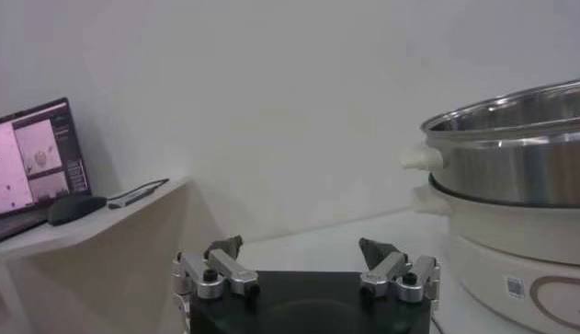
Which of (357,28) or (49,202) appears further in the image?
(49,202)

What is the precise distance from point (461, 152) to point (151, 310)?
2.974ft

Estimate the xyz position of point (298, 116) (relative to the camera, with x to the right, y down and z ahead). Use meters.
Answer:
(0.019, -0.115, 0.693)

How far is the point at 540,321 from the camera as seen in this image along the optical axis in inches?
11.66

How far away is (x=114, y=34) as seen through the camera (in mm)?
713

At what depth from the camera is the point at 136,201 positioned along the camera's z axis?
1.828ft

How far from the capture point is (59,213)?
1.756 feet

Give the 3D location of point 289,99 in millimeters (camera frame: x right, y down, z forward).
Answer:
(-2, -152, 688)

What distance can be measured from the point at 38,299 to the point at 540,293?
1.223m

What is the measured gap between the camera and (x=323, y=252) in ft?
2.020

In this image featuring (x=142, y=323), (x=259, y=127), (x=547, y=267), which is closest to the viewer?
(x=547, y=267)

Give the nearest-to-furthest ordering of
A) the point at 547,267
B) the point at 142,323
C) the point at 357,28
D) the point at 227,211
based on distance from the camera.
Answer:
the point at 547,267 → the point at 357,28 → the point at 227,211 → the point at 142,323

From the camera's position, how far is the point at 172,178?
0.756 meters

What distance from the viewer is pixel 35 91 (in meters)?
0.775

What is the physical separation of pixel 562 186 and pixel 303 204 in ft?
1.730

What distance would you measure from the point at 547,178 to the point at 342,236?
43.9 centimetres

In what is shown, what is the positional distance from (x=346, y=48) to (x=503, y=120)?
33.6 cm

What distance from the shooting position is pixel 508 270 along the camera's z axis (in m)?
0.310

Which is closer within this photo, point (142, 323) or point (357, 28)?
point (357, 28)

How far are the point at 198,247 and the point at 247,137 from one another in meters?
0.330

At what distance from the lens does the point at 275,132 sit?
0.708 meters

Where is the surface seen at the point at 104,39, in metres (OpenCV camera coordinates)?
(-0.445, -0.305, 0.719)

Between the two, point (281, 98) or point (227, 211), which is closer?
point (281, 98)
